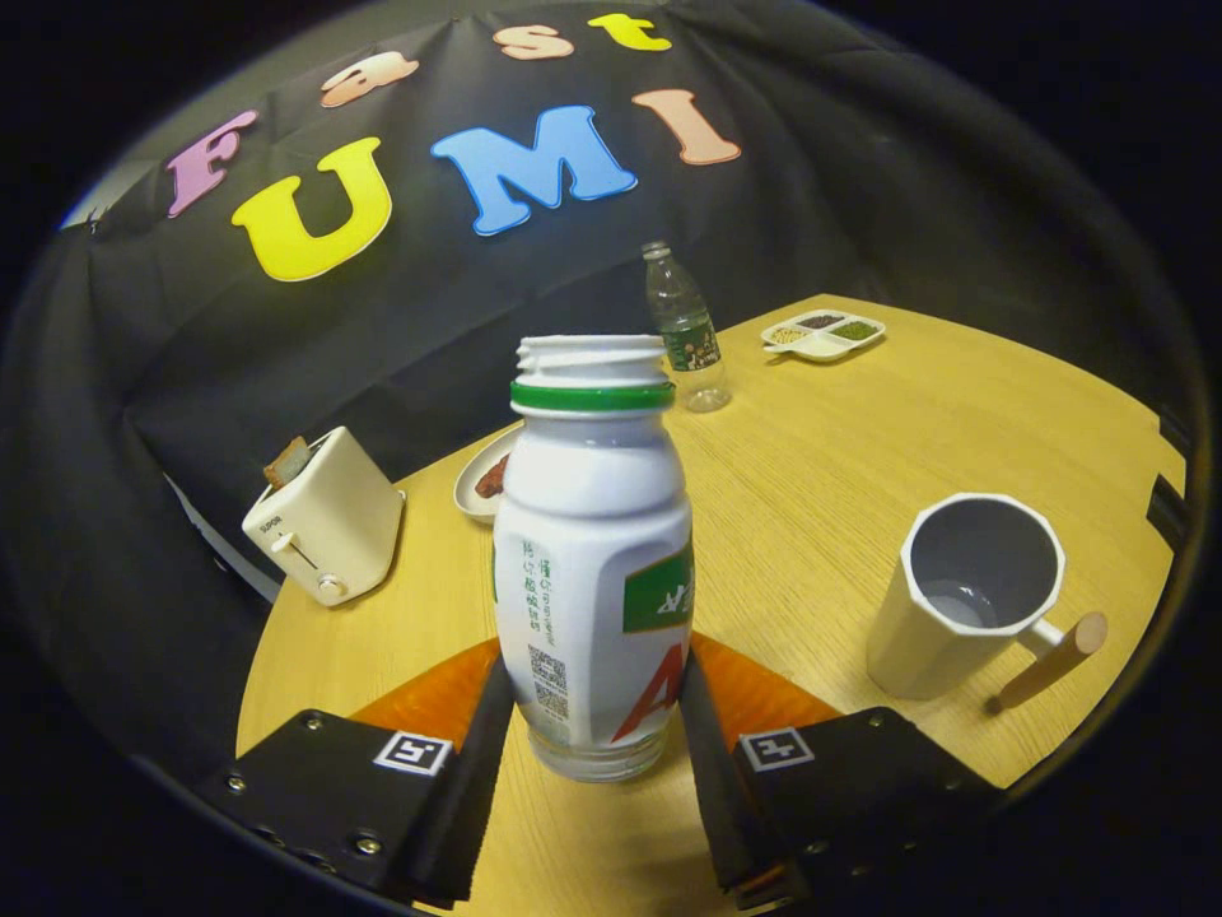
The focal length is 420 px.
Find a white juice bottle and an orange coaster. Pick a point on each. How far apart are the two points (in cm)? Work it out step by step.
White juice bottle: pixel (591, 559), depth: about 8.4 cm
Orange coaster: pixel (432, 698), depth: about 9.1 cm
Difference in the image plane: about 6.7 cm
Depth difference = 9.1 - 8.4 = 0.7 cm
Total distance = sqrt(difference in the image plane^2 + depth difference^2) = sqrt(6.7^2 + 0.7^2) = 6.7 cm
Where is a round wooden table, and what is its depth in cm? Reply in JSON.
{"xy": [831, 459], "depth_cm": 33.4}
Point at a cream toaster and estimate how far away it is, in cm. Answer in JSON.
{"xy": [325, 517], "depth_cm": 34.5}
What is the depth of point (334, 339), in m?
0.563
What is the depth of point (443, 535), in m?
0.447
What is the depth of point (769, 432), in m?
0.408
